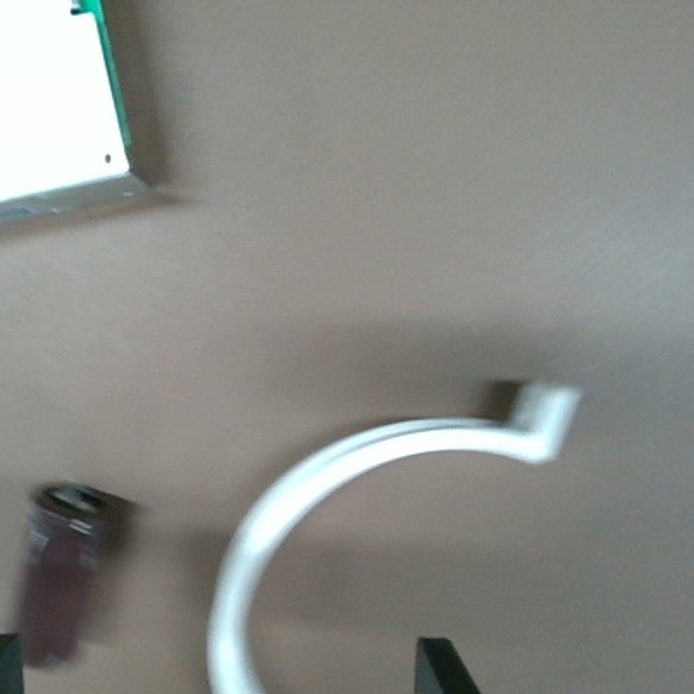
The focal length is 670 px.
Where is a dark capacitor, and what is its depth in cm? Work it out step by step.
Location: (64, 572)
Endpoints: (52, 667), (78, 484)
Apparent size = sqrt((78 - 52)**2 + (667 - 484)**2) = 185 px
Real size ~ 6.8 cm
Depth = focal length * real size / apparent size = 670 * 6.8 / 185 = 24.6 cm
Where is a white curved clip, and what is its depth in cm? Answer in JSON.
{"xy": [231, 620], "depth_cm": 23.9}
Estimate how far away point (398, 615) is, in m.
0.26
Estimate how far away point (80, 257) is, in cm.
23.5
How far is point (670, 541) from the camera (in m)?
0.25
